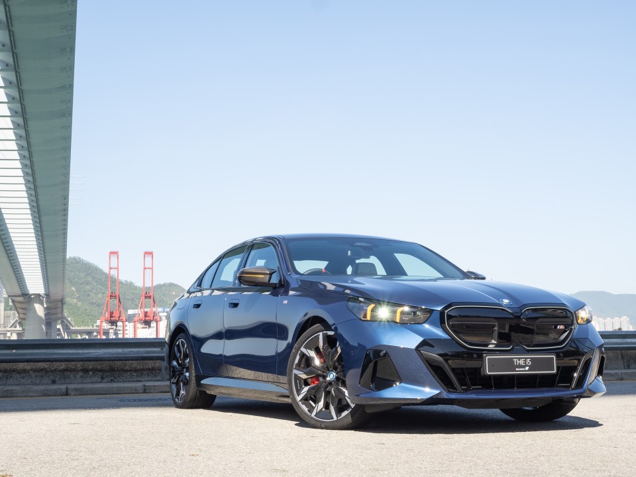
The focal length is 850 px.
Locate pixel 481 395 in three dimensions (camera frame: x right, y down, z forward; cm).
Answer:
(103, 99, 539)

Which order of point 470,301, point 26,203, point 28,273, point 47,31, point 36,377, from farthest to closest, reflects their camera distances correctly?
point 28,273, point 26,203, point 47,31, point 36,377, point 470,301

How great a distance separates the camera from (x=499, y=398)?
5.37m

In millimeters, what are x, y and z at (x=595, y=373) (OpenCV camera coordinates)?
(1921, 934, 5922)

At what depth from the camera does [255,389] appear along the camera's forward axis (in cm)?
673

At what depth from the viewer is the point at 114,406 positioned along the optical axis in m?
8.38

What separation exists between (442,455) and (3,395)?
282 inches

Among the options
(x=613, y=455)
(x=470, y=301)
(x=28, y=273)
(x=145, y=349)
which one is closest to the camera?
(x=613, y=455)

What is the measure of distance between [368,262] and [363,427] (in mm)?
1663

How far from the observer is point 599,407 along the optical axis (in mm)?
7582

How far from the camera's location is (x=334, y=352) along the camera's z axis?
5.79 metres

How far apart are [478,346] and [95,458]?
7.93 ft

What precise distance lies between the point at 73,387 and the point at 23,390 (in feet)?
1.91

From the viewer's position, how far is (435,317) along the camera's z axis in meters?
5.45

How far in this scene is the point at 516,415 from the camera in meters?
6.59

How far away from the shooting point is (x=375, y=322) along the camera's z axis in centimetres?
554

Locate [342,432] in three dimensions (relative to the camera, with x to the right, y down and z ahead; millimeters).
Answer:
(164, 1278, 5637)

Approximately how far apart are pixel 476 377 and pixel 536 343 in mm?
503

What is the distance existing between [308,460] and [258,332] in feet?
7.57

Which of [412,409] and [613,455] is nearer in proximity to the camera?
[613,455]

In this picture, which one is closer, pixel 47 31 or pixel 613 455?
pixel 613 455

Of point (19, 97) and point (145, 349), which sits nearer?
point (145, 349)

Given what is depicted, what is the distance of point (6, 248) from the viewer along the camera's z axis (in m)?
58.0
